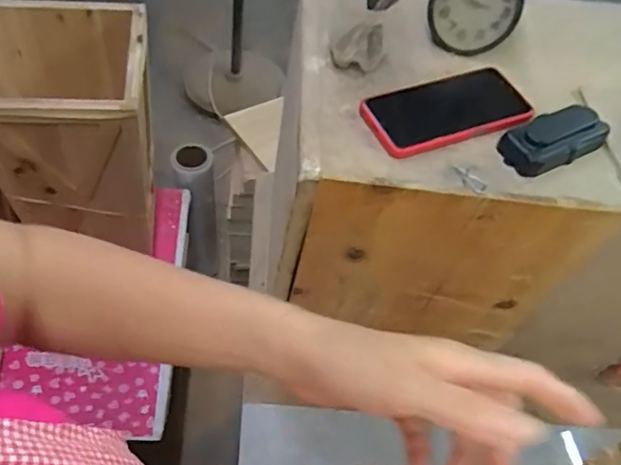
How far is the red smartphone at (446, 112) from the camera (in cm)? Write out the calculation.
Edges: (372, 133), (518, 91)
Actual size parallel to the image plane ~ 14.9 cm
Size in the image = sqrt((518 - 372)**2 + (133 - 91)**2) = 152 px
Focal length ~ 540 px
Depth = focal length * actual size / size in the image = 540 * 14.9 / 152 = 52.9 cm
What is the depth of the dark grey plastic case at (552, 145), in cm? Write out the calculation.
Edges: (504, 164), (599, 118)
Actual size parallel to the image plane ~ 10.2 cm
Size in the image = sqrt((599 - 504)**2 + (164 - 118)**2) = 106 px
Depth = focal length * actual size / size in the image = 540 * 10.2 / 106 = 52.0 cm
